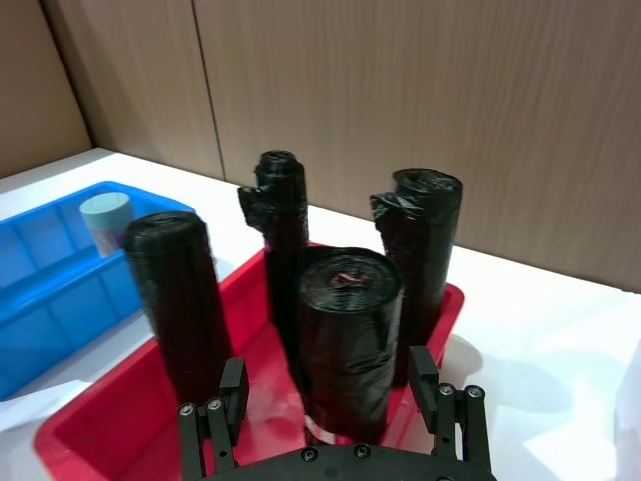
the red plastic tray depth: 25.6 centimeters.
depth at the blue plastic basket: 32.5 centimeters.
